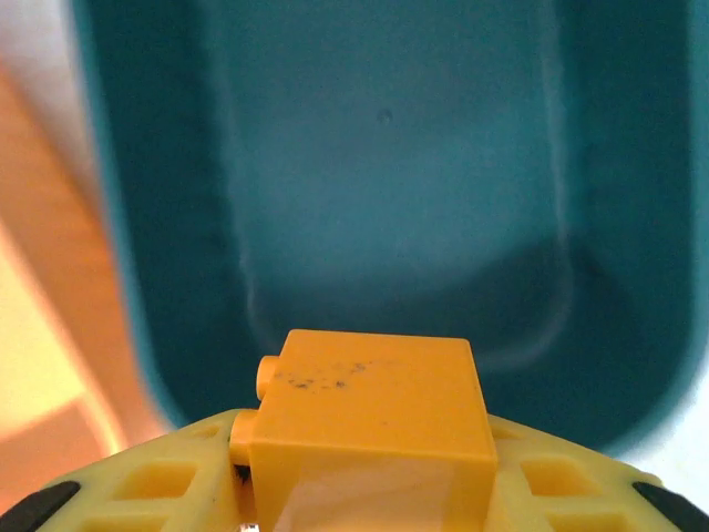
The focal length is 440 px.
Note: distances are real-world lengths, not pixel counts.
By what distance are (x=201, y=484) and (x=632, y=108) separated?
0.500 feet

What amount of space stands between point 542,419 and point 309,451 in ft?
0.37

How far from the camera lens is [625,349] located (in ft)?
0.45

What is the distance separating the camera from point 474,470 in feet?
0.21

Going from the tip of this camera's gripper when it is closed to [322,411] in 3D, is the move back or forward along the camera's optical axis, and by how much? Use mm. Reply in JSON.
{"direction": "back", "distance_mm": 25}

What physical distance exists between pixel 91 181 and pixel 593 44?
0.21m

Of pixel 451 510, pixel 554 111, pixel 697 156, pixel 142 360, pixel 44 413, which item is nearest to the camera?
pixel 451 510

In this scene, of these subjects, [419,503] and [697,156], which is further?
[697,156]

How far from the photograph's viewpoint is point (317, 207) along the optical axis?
0.606 ft

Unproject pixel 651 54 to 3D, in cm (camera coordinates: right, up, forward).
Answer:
(8.4, 6.1, 12.2)

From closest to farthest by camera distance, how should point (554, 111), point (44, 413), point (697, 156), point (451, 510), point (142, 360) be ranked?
point (451, 510)
point (697, 156)
point (142, 360)
point (554, 111)
point (44, 413)

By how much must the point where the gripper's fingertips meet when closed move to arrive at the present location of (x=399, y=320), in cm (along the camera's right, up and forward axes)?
(1.8, 1.4, 9.4)

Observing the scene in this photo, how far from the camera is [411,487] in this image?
0.212ft

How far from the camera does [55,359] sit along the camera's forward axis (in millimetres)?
209

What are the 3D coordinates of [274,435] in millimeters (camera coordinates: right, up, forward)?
(-12, -24, 64)

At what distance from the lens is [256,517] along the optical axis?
0.229ft

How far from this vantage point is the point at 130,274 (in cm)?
13.1

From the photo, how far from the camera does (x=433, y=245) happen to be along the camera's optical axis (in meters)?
0.18

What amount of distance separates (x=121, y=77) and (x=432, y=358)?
0.413 ft

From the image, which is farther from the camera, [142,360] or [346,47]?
[346,47]

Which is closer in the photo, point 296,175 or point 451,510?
point 451,510

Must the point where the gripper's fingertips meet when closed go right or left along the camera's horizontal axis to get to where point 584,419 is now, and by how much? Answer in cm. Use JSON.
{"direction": "right", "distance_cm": 7.2}

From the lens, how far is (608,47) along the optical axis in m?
0.14

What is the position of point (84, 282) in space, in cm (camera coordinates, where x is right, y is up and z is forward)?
(-10.6, -0.4, 16.9)

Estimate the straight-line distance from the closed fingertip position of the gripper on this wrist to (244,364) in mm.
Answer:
91

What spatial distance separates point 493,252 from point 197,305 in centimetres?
11.8

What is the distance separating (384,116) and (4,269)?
0.14 meters
